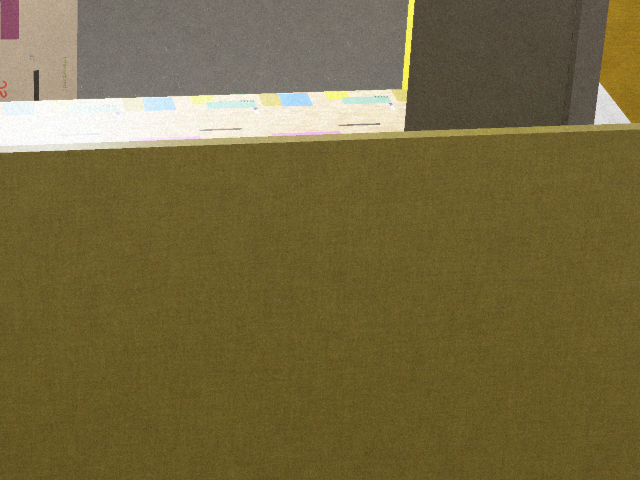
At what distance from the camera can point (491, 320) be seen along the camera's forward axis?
2993 mm

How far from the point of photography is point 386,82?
6.176m

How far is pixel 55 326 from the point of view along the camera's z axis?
9.382ft

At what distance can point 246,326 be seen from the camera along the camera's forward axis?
2918mm

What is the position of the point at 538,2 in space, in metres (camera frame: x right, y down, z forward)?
(0.318, -0.345, 3.179)

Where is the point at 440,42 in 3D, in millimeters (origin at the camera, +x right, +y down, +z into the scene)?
(180, -295, 3270)

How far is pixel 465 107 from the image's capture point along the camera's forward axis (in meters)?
3.298

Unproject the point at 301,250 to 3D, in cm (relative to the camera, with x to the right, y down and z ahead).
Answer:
(-2.4, 1.4, 288.1)

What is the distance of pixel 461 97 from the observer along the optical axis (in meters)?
3.293

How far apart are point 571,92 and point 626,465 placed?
1.809ft

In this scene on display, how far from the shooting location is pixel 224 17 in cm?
654.7

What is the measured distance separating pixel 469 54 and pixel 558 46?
5.54 inches

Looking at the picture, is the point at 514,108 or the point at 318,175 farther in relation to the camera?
the point at 514,108

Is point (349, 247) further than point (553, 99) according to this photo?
No

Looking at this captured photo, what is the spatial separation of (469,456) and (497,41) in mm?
618

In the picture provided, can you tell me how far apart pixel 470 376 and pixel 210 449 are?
0.373 meters

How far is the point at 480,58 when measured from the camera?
10.675 ft

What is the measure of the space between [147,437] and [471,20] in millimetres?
795

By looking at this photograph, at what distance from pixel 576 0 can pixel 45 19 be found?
6.016ft

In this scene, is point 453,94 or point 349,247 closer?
point 349,247

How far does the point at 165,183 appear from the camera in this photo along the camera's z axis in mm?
2795
